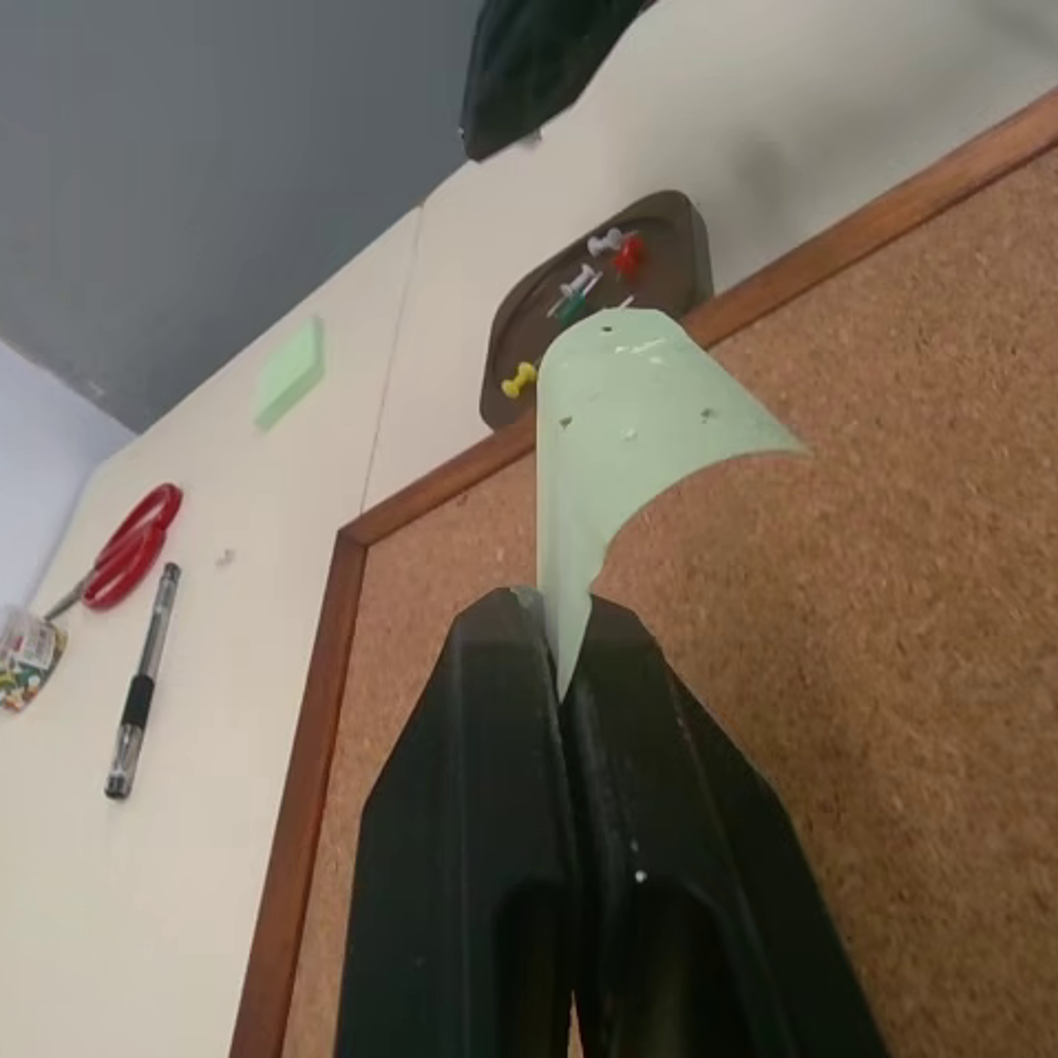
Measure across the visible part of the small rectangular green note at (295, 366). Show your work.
True size ≈ 5.6 cm
Endpoints: (254, 405), (322, 342)
Size in pixels = √((322 - 254)² + (405 - 342)²) = 93 px
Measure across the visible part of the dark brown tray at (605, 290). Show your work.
True size ≈ 9.1 cm
Endpoints: (486, 366), (705, 228)
Size in pixels = √((705 - 486)² + (366 - 228)²) = 259 px
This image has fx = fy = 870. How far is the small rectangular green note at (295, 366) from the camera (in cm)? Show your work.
Depth = focal length · true size / size in pixels = 870 · 5.6 / 93 = 52.4 cm
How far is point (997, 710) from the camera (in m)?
0.14
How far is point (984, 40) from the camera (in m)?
0.24
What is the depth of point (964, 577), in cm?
15.3
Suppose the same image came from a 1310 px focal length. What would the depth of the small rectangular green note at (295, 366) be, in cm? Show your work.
Depth = focal length · true size / size in pixels = 1310 · 5.6 / 93 = 78.9 cm
